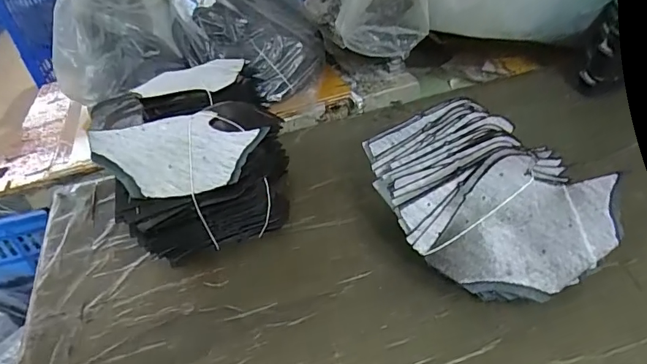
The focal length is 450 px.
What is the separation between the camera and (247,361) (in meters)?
0.320

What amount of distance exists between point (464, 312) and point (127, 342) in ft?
0.843

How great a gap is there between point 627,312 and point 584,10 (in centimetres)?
39.9

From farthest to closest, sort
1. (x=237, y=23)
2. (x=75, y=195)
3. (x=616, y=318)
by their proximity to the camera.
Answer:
(x=237, y=23), (x=75, y=195), (x=616, y=318)

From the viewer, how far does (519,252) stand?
1.061 feet

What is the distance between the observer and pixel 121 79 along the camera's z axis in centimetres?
56.8

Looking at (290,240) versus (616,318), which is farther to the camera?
(290,240)

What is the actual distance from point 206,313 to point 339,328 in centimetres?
10.7

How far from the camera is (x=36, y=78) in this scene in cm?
218.8

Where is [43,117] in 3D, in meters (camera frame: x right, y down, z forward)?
(-0.508, -0.117, 0.808)

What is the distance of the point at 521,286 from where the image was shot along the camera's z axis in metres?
0.319

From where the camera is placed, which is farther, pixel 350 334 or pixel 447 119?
pixel 447 119

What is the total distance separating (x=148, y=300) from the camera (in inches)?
14.46

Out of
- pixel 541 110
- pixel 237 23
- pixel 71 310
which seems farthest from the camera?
pixel 237 23

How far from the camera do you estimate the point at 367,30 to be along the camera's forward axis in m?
0.567

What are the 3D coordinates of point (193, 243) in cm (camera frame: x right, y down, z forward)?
(-10.7, 5.0, 36.5)

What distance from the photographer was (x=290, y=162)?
485 mm

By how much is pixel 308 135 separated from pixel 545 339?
1.067 feet

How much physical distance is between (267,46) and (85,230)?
0.321m

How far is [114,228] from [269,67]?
293mm

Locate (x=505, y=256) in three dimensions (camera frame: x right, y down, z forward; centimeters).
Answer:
(13.3, 5.4, 32.4)

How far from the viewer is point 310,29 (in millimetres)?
653

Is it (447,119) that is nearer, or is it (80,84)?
(447,119)
